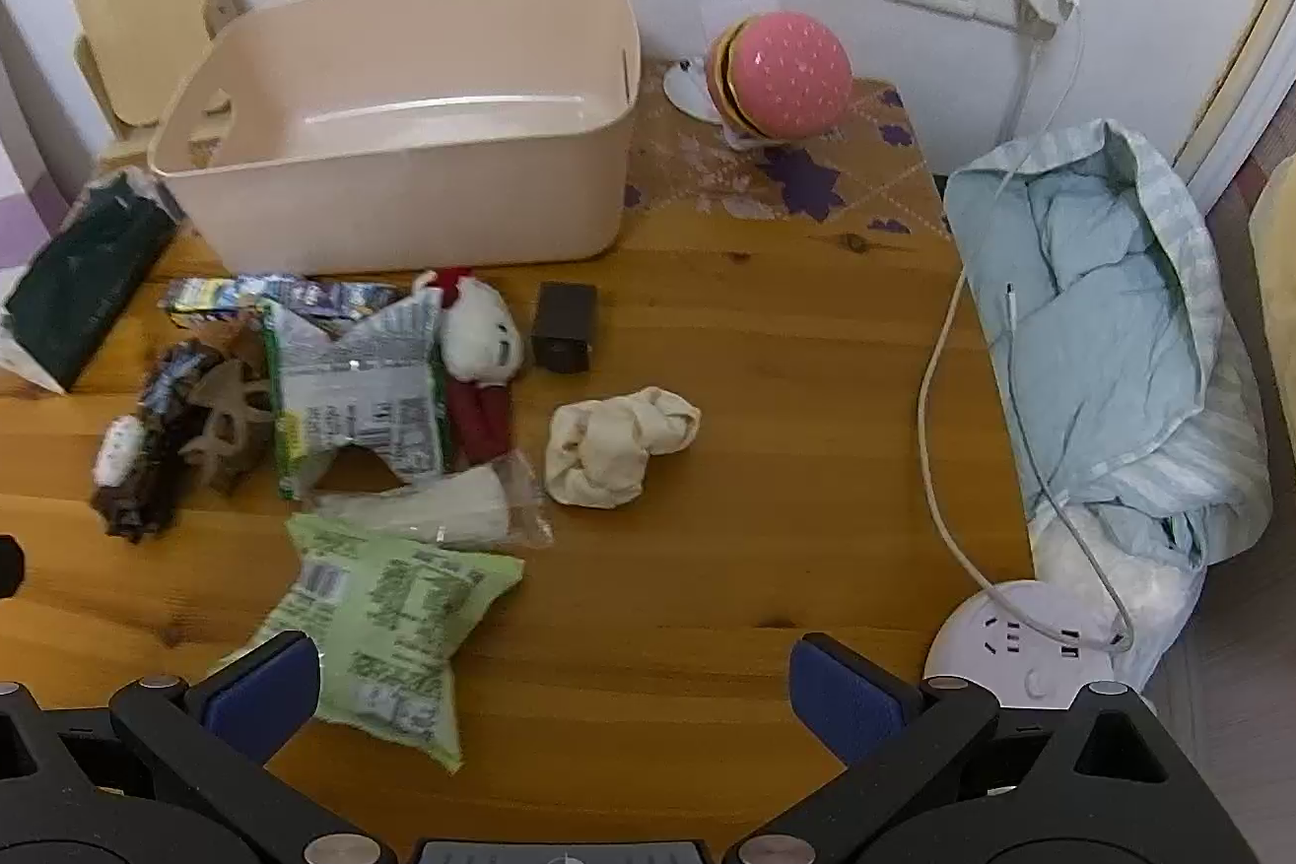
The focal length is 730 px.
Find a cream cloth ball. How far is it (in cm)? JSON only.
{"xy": [620, 443], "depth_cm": 35.5}
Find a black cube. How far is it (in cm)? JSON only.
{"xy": [566, 325], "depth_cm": 40.0}
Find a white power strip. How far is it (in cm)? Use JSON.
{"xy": [1029, 645], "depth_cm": 30.5}
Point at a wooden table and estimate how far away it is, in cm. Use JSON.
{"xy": [718, 566], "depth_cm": 36.9}
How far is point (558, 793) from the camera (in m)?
0.323
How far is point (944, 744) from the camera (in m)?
0.071
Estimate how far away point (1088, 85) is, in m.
0.487
